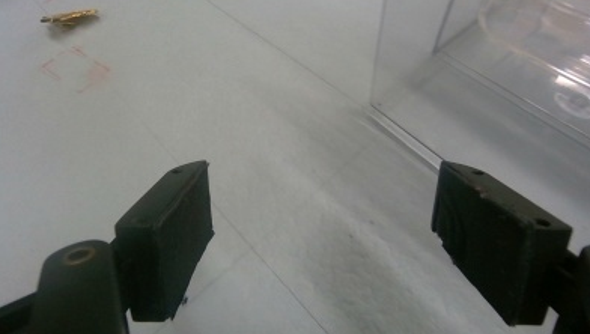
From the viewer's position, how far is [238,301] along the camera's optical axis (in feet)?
0.446

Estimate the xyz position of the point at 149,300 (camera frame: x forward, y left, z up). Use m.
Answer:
(0.068, 0.030, -0.028)

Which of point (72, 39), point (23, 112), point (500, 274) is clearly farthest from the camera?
point (72, 39)

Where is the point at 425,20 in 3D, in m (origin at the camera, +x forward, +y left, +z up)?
(0.214, -0.086, 0.097)

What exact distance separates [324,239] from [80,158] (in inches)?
5.39

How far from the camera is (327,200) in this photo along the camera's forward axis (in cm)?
15.6

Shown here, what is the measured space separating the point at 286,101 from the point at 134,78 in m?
0.098

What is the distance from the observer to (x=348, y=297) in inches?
5.30

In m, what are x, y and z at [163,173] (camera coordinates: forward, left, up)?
(0.167, 0.067, -0.003)

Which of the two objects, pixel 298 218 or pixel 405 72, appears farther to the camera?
pixel 405 72

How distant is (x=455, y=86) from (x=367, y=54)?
2.14 inches

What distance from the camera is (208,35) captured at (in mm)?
219

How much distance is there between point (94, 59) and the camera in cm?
21.4

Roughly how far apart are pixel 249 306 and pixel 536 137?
0.162 m

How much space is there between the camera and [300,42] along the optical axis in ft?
0.689

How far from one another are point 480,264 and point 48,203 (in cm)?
18.8

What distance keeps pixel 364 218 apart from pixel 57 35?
0.809ft

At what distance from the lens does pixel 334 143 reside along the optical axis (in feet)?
0.560

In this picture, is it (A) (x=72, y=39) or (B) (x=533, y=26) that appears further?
(A) (x=72, y=39)

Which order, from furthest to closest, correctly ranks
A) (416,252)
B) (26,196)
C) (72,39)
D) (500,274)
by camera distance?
(72,39)
(26,196)
(416,252)
(500,274)

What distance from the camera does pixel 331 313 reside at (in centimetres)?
13.2

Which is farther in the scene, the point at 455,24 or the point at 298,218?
the point at 455,24

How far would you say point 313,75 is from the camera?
19.5 centimetres
